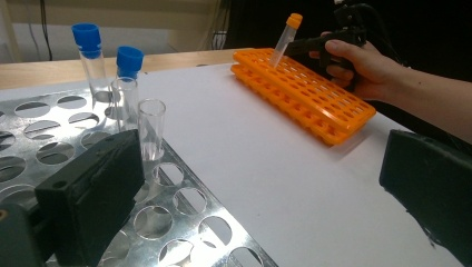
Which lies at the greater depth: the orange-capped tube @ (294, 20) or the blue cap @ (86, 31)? The orange-capped tube.
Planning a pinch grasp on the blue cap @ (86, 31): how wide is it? Around 0.015 meters across.
